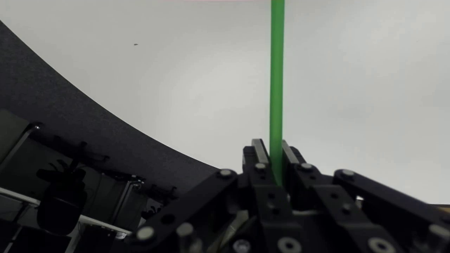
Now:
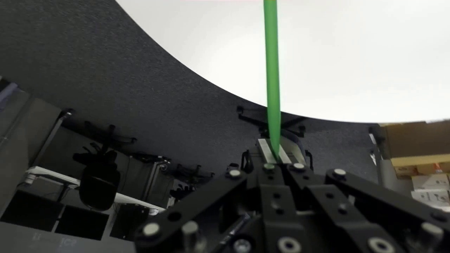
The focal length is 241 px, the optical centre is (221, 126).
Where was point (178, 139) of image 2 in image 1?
[153, 161]
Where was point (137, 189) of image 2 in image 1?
[106, 210]
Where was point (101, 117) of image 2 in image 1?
[71, 133]
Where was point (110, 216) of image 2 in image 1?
[73, 238]
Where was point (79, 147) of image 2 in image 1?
[45, 162]
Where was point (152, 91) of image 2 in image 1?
hidden
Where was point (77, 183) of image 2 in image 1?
[37, 203]
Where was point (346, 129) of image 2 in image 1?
hidden
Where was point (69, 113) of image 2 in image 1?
[37, 127]
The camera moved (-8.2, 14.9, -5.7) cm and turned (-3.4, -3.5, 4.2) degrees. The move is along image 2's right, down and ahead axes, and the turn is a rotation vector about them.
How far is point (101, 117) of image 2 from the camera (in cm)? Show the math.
In image 1: (71, 133)
Lens distortion: small
Without the rotation = (71, 133) rotated by (3.4, 3.5, -4.2) degrees = (91, 129)
Disparity in y = 129 − 117 = 12 px
Pixels from centre = 129 − 126 = 3 px
Depth = (focal length × move down − pixels from centre × move ahead) / disparity = (241 × 14.9 − 3 × (-5.7)) / 12 = (3590.9 − (-17.1)) / 12 = 3608 / 12 = 300.7 cm
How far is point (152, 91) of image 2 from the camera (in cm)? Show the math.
In image 1: hidden, so can't triangulate
Depth by eye ≈ 227.9 cm
